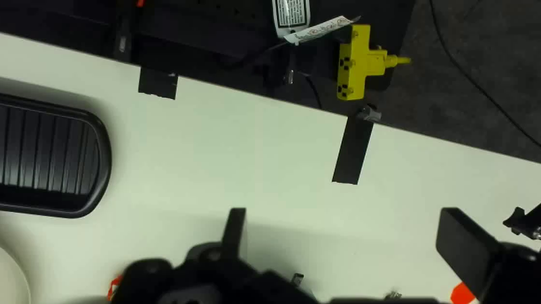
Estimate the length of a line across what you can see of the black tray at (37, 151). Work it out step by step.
True size: about 14.9 cm
Opposite edges: (26, 213), (39, 101)
Apparent size = sqrt((39 - 26)^2 + (213 - 101)^2) = 113 px
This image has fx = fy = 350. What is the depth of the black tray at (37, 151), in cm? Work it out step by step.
Depth = focal length * true size / apparent size = 350 * 14.9 / 113 = 46.2 cm
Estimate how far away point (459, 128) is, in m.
1.564
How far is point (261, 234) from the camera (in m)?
0.598
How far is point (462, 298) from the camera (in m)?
0.765
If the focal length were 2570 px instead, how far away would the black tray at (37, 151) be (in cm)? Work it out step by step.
Depth = focal length * true size / apparent size = 2570 * 14.9 / 113 = 338.9 cm
